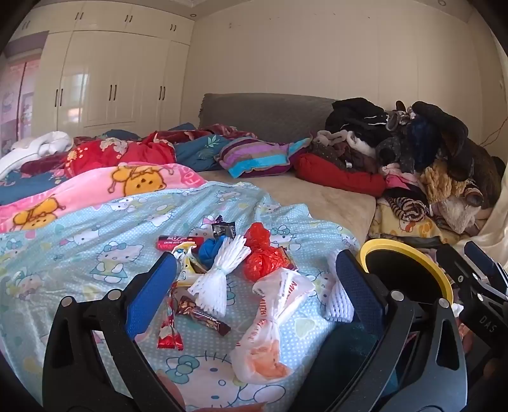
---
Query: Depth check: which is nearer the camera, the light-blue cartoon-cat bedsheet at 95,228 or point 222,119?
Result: the light-blue cartoon-cat bedsheet at 95,228
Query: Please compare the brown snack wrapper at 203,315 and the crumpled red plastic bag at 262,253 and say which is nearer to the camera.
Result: the brown snack wrapper
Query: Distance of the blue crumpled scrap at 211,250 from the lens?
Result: approx. 32.2 cm
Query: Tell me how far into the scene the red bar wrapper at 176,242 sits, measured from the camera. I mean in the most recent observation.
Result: approx. 34.5 cm
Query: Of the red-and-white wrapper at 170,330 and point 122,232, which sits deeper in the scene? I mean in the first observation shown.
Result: point 122,232
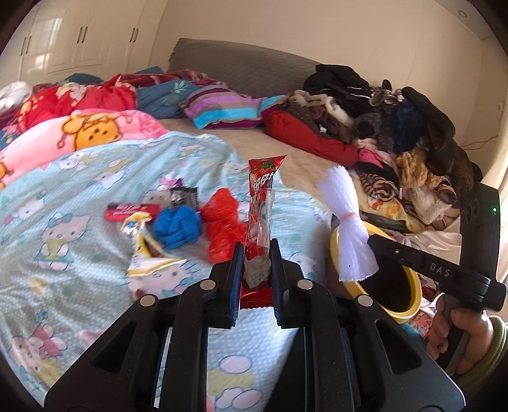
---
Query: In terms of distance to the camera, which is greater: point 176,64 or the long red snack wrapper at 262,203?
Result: point 176,64
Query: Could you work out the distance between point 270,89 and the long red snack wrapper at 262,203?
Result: approx. 160.8 cm
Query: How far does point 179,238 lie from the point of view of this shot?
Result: approx. 25.2 cm
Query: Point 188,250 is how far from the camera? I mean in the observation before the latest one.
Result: approx. 31.7 cm
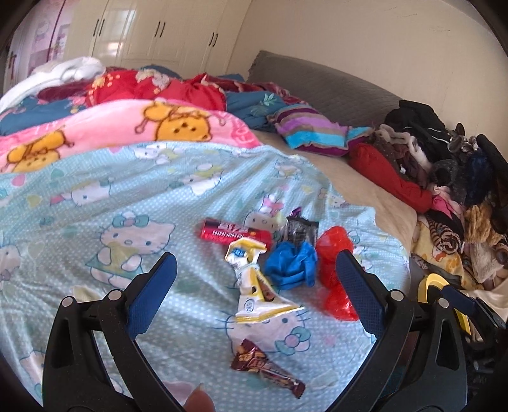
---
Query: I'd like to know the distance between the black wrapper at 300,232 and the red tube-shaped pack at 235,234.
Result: approx. 8.7 cm
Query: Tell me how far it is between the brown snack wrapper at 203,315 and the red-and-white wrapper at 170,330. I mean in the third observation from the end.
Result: approx. 4.9 cm
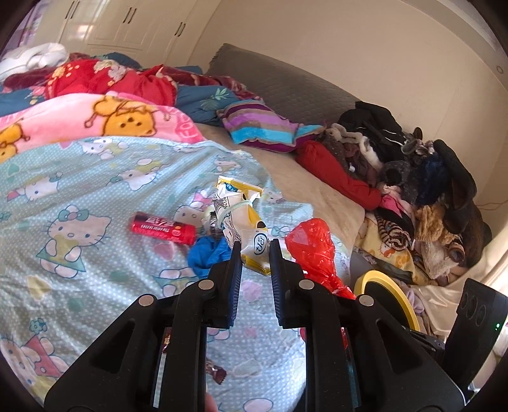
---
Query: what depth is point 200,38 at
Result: approx. 204.4 cm
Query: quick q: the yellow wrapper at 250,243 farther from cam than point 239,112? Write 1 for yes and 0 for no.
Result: 0
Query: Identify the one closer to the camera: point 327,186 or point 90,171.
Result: point 90,171
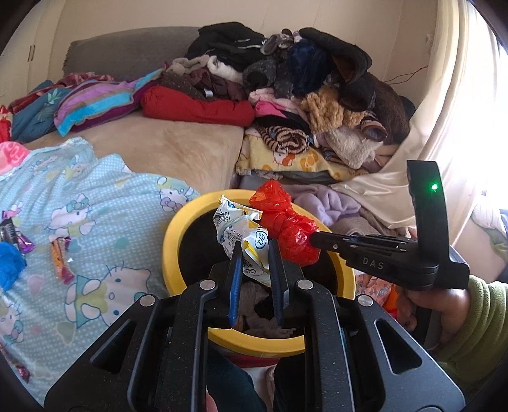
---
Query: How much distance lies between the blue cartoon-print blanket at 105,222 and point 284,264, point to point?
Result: approx. 27.1 cm
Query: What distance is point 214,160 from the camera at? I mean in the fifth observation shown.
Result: approx. 55.2 cm
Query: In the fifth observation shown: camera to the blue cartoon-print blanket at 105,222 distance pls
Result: approx. 22.8 cm
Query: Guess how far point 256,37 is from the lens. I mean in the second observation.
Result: approx. 143.9 cm
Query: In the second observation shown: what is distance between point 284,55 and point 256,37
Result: approx. 44.6 cm
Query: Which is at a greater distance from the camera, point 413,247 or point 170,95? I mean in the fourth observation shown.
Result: point 413,247
